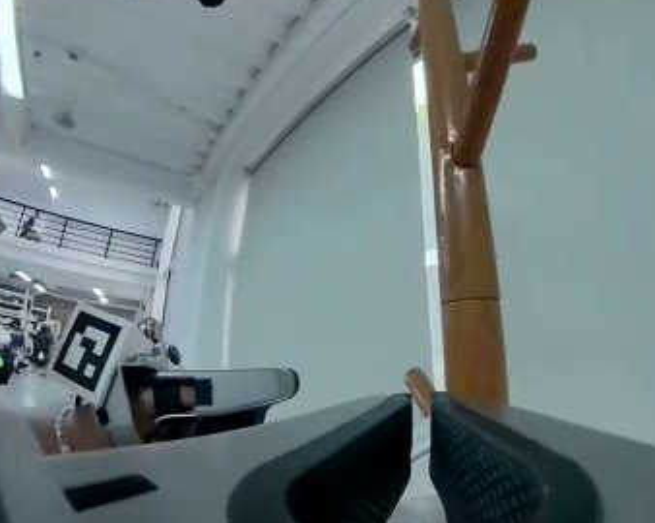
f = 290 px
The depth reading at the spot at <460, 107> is 154 mm.
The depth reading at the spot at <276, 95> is 1731 mm.
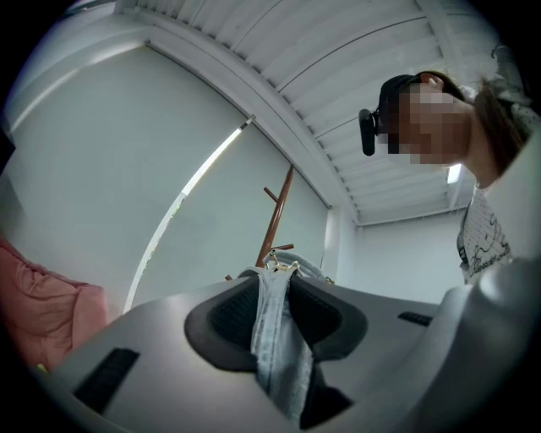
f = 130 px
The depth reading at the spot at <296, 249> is 1314 mm.
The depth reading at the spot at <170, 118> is 641 mm.
